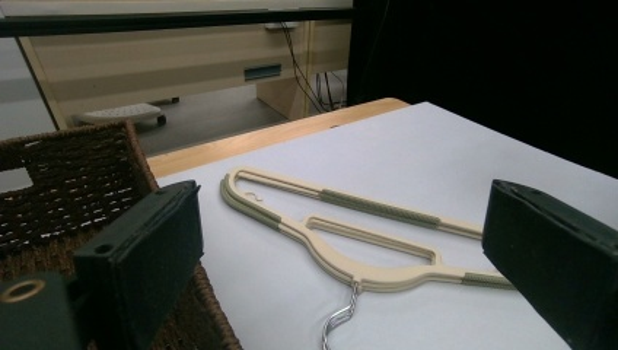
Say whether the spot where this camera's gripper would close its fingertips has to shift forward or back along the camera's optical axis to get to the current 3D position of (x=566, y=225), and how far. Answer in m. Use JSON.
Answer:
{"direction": "back", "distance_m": 0.046}

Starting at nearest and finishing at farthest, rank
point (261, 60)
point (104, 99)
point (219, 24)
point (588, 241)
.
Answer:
point (588, 241)
point (219, 24)
point (104, 99)
point (261, 60)

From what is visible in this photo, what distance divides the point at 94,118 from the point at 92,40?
0.639 m

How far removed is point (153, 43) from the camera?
1.282 meters

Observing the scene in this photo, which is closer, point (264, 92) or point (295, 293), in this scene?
point (295, 293)

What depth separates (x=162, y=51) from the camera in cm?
131.5

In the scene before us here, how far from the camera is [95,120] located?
1.669 meters

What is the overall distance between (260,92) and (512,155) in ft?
6.205

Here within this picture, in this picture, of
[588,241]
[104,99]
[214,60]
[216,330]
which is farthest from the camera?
[214,60]

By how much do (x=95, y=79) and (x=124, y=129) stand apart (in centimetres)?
115.9

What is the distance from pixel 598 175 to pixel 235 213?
578mm

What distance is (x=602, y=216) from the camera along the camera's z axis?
426 millimetres

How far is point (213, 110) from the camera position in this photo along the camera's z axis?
206.2cm

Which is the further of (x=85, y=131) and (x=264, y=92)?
(x=264, y=92)

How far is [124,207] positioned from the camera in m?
0.359

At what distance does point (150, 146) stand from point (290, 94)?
836 millimetres

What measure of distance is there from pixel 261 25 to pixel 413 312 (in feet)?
4.916

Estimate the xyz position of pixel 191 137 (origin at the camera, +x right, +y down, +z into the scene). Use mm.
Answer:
(-652, -206, 1751)

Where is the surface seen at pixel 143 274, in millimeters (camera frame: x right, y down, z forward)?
(-34, 20, 65)

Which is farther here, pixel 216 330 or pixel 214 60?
pixel 214 60

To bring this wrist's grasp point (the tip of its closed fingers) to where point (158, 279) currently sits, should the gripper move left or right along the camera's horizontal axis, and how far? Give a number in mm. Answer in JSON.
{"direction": "left", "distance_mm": 43}

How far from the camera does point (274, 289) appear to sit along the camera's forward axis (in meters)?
0.305

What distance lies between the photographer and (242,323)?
0.276 m

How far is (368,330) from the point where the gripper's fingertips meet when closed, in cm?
21.2

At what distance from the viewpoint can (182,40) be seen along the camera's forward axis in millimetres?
1337

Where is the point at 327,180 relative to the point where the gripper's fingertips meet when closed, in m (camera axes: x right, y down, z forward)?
(0.016, 0.000, 0.347)

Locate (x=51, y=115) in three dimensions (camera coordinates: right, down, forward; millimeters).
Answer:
(-956, -220, 1164)
